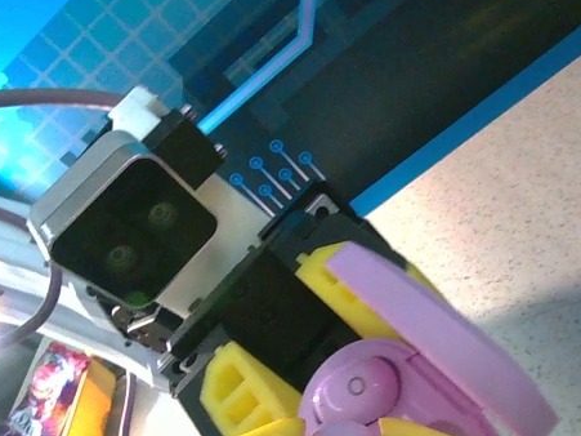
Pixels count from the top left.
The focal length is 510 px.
how far away is point (348, 329) from the camera in this shot
Measure in millimetres. Return JSON.
Answer:
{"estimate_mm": 198}
Please determine how far apart point (215, 78) and point (348, 329) are. Measure in millimetres. Return JSON.
Answer:
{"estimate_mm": 506}
So how far away from us is point (170, 364) in this picture? Measure in millimetres. Return JSON.
Answer:
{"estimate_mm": 190}
How far away does point (313, 346) sit from the point where this was shot? Measure in millimetres. Return JSON.
Answer:
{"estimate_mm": 196}
